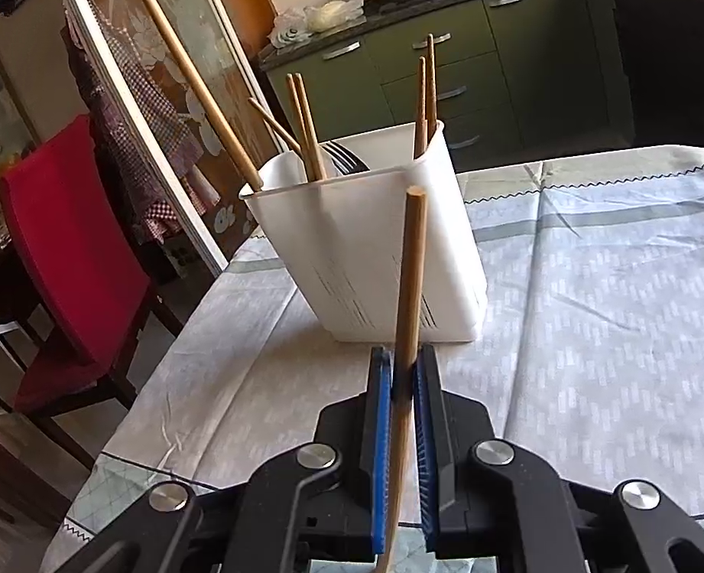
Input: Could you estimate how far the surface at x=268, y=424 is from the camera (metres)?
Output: about 0.370 metres
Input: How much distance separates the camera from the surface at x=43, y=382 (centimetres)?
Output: about 114.7 centimetres
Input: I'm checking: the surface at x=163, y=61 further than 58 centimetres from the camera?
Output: yes
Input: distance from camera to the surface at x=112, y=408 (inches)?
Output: about 67.7 inches
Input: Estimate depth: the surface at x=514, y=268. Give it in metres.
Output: about 0.392 metres
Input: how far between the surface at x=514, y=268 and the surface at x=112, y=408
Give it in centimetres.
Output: about 182.1 centimetres
